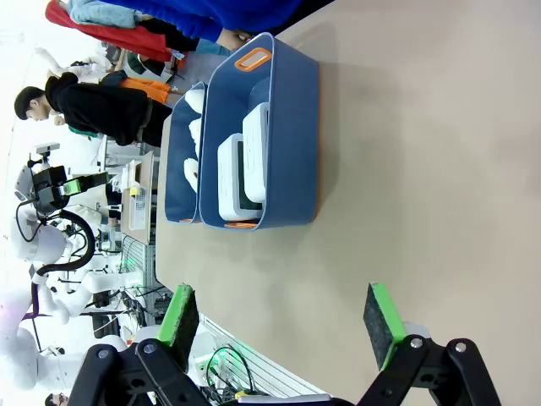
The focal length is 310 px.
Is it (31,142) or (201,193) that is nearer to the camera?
(201,193)

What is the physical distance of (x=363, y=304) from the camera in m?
0.351

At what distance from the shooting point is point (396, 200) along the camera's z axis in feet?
1.061

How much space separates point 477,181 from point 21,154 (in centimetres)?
550.9

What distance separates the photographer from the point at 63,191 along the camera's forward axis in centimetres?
52.9

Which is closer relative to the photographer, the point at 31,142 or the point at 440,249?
the point at 440,249

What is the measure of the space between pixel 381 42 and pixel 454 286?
30.2 cm

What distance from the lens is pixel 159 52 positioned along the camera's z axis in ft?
6.491

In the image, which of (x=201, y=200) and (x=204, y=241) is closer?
(x=201, y=200)

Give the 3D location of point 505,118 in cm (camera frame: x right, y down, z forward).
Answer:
(22.0, -8.5, 22.0)

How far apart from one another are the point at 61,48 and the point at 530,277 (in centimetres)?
587.7

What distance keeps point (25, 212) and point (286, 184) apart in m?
0.552

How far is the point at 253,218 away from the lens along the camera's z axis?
46.8 centimetres

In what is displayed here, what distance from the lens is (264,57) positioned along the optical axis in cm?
45.0

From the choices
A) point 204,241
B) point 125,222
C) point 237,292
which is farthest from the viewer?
point 125,222

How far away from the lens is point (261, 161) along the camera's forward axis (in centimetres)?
39.1

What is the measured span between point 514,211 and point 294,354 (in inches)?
14.63

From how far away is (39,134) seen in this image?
3811 millimetres

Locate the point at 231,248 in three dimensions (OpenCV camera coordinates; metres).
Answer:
(-0.082, 0.080, 0.618)

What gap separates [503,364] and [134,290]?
2104 millimetres

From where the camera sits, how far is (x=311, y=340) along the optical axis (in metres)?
0.417

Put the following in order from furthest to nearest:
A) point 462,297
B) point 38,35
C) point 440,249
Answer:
point 38,35 > point 440,249 > point 462,297

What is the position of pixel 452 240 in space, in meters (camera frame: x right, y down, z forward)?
(0.180, 0.031, 0.266)
